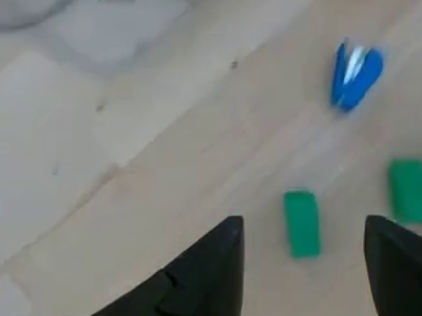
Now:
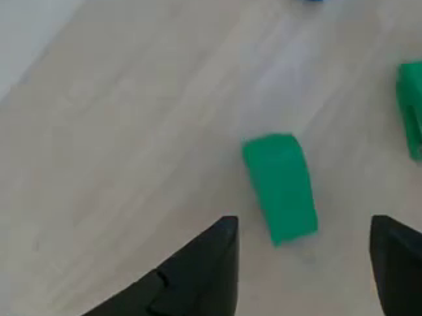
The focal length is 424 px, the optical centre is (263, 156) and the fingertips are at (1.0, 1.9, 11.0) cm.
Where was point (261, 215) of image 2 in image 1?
[287, 239]
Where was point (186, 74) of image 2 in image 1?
[256, 146]
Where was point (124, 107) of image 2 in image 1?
[216, 159]
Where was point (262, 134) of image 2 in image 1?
[296, 190]
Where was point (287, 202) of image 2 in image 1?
[303, 233]
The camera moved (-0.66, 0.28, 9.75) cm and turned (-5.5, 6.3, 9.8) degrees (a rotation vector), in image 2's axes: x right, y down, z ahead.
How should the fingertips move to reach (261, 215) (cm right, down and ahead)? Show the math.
Same point in image 1: (287, 239)
Lens distortion: small, but the point shifts too little to triangulate reliably
Estimated depth ~ 16.0 cm
Right of the camera = (x - centre x) * depth / focal length = (261 - 263) * 16.0 / 424 = -0.1 cm
Down from the camera = (y - centre y) * depth / focal length = (215 - 156) * 16.0 / 424 = 2.2 cm
From the fingertips = (right, down, depth) - fingertips = (-0.1, 2.2, 16.0) - (1.0, 1.9, 11.0) = (-1.1, 0.3, 5.0) cm
Between the fingers? no
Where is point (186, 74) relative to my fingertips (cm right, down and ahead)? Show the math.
Same point in image 1: (256, 146)
Lens distortion: small
Corrected for the turn = (256, 146) rotated by (5.5, -6.3, -9.8) degrees = (204, 110)
Shift in y = 110 - 74 = 36 px
Pixels from centre = 110 - 156 = -46 px
Depth = (focal length * move down - pixels from centre * move ahead) / shift = (424 * 0.28 - (-46) * 9.75) / 36 = (118.72 - (-448.5)) / 36 = 567.22 / 36 = 15.8 cm
Right of the camera = (x - centre x) * depth / focal length = (186 - 263) * 15.8 / 424 = -2.9 cm
Down from the camera = (y - centre y) * depth / focal length = (74 - 156) * 15.8 / 424 = -3.1 cm
From the fingertips = (right, down, depth) - fingertips = (-2.9, -3.1, 15.8) - (1.0, 1.9, 11.0) = (-3.9, -5.0, 4.8) cm
Between the fingers? no
